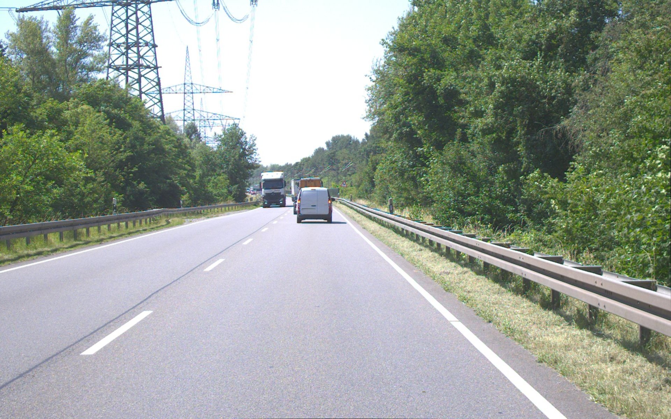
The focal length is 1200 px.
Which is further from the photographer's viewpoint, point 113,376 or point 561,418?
point 113,376

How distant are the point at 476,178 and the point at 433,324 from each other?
30549 mm

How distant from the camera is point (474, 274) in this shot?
20537 millimetres

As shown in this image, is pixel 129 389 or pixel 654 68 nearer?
pixel 129 389

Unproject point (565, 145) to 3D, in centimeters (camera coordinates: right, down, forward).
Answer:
(690, -176, 3557)

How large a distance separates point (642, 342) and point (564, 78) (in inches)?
1001

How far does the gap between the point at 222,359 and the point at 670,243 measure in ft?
34.2

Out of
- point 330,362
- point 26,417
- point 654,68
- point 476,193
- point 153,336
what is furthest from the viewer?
point 476,193

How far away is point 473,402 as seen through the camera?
8719 millimetres

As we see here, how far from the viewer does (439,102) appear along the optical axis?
2155 inches

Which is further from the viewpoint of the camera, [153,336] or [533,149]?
[533,149]

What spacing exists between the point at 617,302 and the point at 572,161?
2663 centimetres

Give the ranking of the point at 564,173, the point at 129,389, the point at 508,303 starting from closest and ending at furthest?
the point at 129,389 < the point at 508,303 < the point at 564,173

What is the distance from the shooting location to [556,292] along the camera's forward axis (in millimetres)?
14682

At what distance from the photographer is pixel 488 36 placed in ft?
177

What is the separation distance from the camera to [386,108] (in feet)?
225

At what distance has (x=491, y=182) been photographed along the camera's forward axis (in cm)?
4317

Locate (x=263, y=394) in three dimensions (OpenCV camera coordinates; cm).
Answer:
(-52, 141, 900)

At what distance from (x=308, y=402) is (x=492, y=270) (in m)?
12.2

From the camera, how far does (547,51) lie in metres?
38.5

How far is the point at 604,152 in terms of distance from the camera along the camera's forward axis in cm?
3090

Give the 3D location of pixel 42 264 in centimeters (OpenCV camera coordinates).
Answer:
(-596, 122, 2456)

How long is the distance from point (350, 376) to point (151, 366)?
5.86 ft
